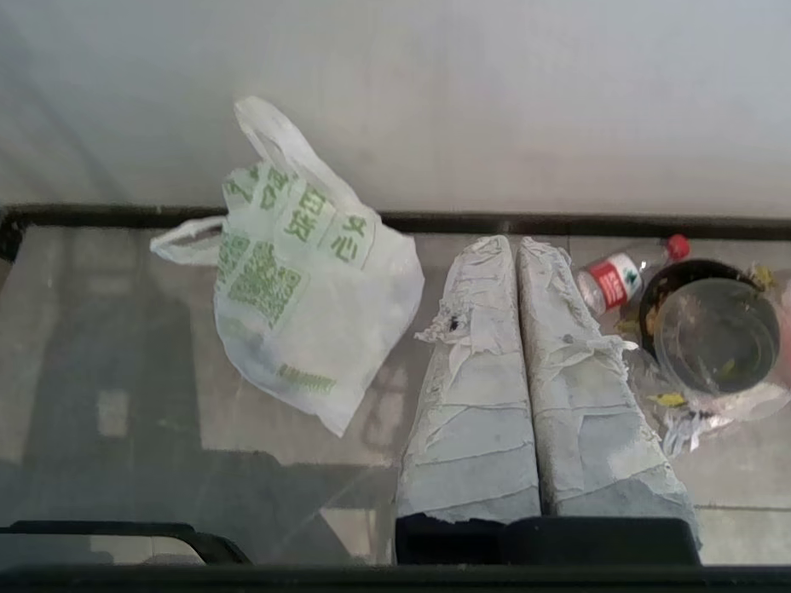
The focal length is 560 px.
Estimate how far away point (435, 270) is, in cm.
78.1
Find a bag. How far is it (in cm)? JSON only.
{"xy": [320, 280], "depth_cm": 54.7}
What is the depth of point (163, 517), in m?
0.66
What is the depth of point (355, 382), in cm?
62.7
